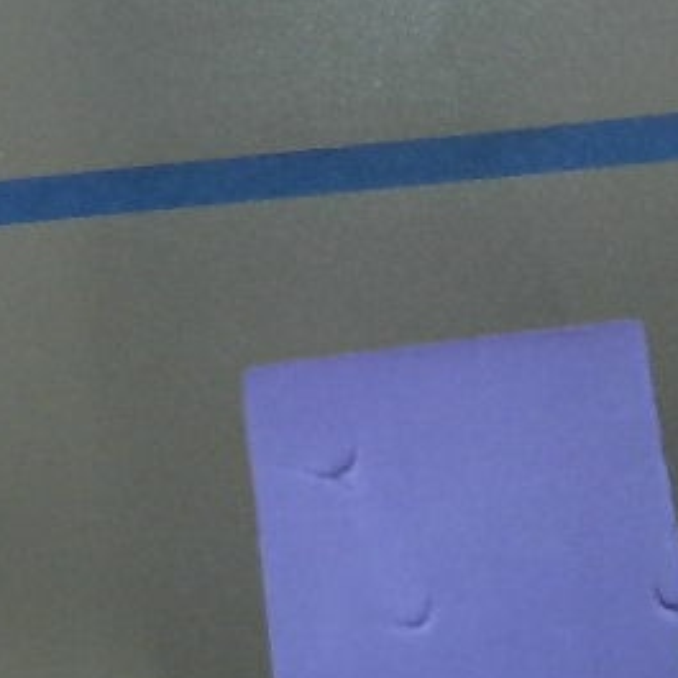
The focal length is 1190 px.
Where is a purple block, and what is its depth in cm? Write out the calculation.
Location: (477, 584)
Edges: (263, 573), (677, 524)
Span in pixels = sqrt((677 - 263)**2 + (573 - 524)**2) = 417 px
Actual span ~ 6.0 cm
Distance = focal length * actual span / span in pixels = 1190 * 6.0 / 417 = 17.1 cm
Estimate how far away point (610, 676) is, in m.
0.167
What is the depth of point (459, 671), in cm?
16.9
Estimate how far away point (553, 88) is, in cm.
24.8
